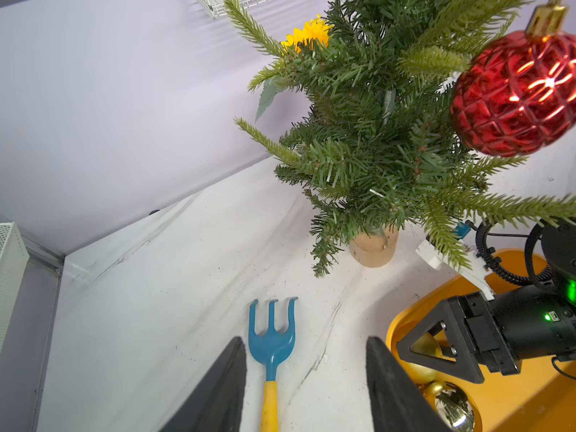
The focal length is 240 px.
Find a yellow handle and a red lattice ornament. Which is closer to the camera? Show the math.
Yellow handle: at (270, 411), depth ≈ 29.5 cm
Red lattice ornament: at (527, 89), depth ≈ 11.2 cm
Compare the depths: 11.2 < 29.5
Answer: red lattice ornament
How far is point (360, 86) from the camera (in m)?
0.207
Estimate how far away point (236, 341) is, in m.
0.087
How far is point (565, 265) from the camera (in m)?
0.172
